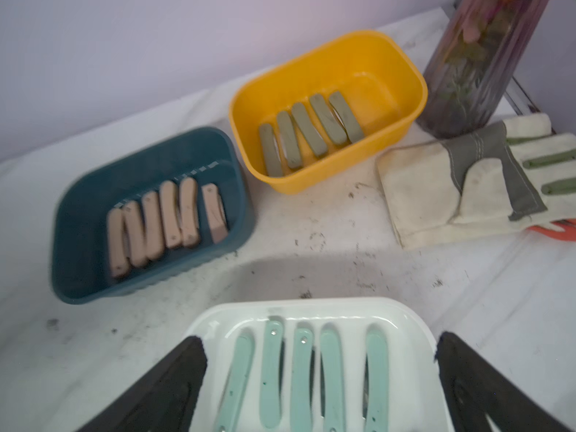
Question: Euclidean distance, fingertips → the striped work glove located at (463,176)? Use a full sentence.
Answer: The striped work glove located at (463,176) sits 296 mm from the gripper's fingertips.

